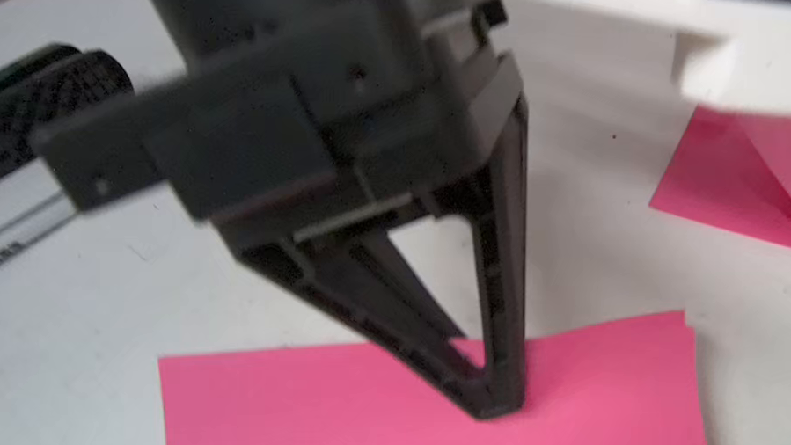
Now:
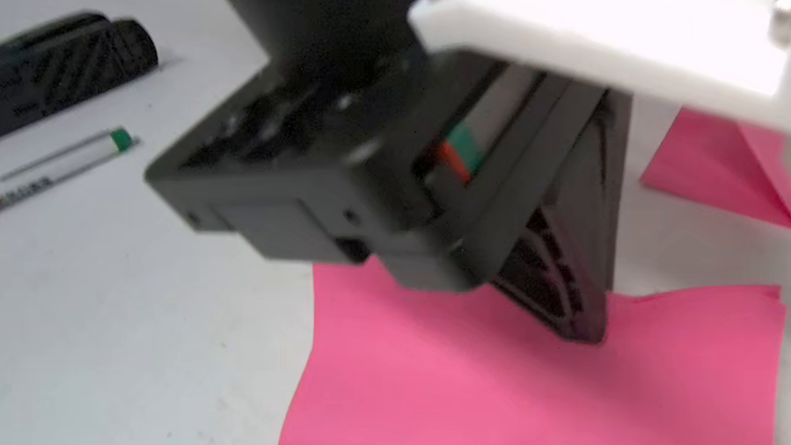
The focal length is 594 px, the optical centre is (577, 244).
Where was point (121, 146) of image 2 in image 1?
hidden
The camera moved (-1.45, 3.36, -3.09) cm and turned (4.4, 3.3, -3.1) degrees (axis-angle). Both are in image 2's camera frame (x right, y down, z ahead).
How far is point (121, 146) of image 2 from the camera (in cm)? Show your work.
Match in image 1: hidden, so can't triangulate
Depth ≈ 29.6 cm
